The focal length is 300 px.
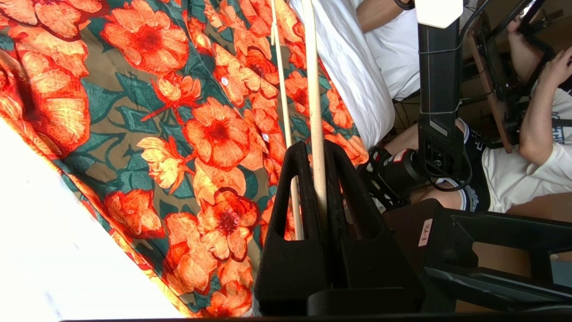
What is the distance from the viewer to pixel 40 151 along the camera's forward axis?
0.902 feet

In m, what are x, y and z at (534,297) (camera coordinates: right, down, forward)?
(0.205, 0.113, 0.237)

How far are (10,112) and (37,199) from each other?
0.08 metres

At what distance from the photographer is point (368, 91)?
0.76m

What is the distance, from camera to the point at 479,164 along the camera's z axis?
4.880 feet

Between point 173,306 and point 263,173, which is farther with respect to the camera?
point 263,173

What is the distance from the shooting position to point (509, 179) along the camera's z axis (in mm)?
1375

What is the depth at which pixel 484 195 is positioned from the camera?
1.44m

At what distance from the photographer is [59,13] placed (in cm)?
30.9

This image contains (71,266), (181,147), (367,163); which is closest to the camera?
(71,266)

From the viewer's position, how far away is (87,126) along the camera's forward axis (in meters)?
0.31

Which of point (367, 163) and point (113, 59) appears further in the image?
point (367, 163)

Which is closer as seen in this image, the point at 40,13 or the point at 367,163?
the point at 40,13

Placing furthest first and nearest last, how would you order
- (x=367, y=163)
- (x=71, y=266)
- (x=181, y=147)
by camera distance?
(x=367, y=163)
(x=181, y=147)
(x=71, y=266)

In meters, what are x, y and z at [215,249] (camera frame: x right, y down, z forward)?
(-0.091, 0.114, 0.377)

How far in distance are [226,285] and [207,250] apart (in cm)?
5.3

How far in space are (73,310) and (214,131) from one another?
0.25 m

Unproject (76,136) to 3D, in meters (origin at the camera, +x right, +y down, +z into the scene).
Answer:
(-0.216, -0.025, 0.301)

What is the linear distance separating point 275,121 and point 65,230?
1.065 feet

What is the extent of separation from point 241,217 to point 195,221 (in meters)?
0.07

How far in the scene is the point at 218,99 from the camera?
434mm

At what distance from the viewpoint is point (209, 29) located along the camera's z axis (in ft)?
1.46

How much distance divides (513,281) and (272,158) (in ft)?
1.10
